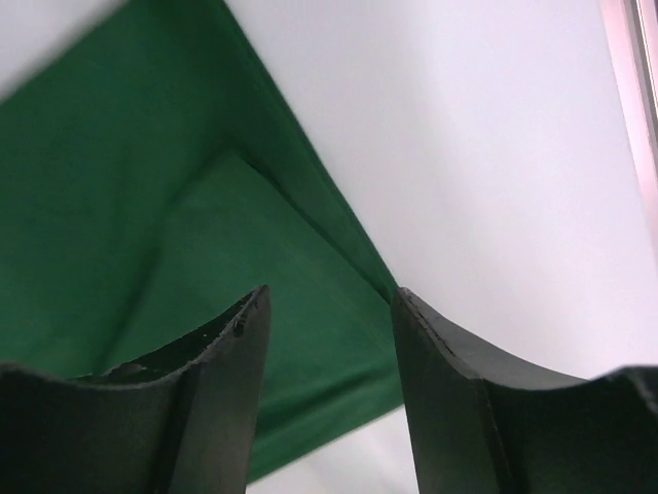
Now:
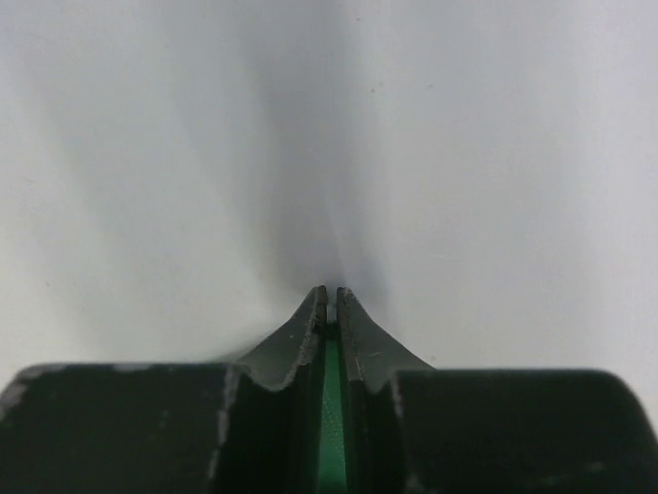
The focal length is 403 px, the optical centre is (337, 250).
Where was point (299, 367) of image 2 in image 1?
on the gripper
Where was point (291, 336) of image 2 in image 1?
on the gripper
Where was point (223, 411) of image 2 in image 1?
on the gripper
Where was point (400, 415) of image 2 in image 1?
on the gripper
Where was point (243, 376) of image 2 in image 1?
on the gripper
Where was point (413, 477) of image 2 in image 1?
on the gripper
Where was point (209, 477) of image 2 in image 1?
on the gripper
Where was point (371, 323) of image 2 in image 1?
on the gripper
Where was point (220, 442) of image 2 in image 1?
on the gripper
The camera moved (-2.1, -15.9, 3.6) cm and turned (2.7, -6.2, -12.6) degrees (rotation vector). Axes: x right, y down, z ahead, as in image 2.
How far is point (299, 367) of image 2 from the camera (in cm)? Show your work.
Same point in image 1: it moves with the camera, so can't triangulate
Depth: about 7.8 cm
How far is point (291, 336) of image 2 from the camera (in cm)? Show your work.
Same point in image 1: it moves with the camera, so can't triangulate
Depth: about 9.7 cm
